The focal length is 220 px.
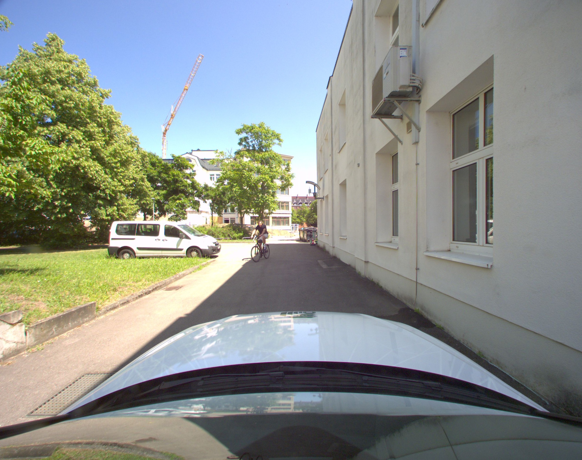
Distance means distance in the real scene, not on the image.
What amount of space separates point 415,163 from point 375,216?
1964mm

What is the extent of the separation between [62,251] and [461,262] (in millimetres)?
21195

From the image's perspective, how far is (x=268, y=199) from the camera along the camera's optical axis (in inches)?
1007

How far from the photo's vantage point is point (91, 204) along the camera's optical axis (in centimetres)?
1472

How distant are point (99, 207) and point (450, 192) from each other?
20191 mm

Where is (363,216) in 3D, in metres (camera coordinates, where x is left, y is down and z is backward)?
(-1.94, -0.34, -6.21)

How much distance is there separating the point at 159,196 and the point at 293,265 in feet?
77.1

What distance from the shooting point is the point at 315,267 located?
8.07m

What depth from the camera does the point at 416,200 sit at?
12.4 feet

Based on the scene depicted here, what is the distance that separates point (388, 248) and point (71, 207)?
18335 millimetres

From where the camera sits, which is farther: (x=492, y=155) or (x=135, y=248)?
(x=135, y=248)

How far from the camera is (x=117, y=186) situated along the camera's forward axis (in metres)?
15.4

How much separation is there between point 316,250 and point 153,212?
1857 cm

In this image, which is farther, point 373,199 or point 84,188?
point 84,188

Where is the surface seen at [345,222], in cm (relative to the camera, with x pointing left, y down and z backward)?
(-222, -26, -952)

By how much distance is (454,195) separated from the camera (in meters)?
3.62

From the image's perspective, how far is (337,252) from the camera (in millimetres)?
9950

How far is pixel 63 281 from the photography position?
4957 mm

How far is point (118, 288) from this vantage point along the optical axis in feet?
16.8

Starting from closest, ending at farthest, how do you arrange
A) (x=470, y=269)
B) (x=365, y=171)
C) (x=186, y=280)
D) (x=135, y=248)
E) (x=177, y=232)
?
(x=470, y=269), (x=365, y=171), (x=186, y=280), (x=135, y=248), (x=177, y=232)

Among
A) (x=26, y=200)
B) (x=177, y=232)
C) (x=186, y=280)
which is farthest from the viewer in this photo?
(x=26, y=200)

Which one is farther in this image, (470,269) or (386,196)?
(386,196)

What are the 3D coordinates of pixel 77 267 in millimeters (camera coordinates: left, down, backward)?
(6705, 1179, -6696)
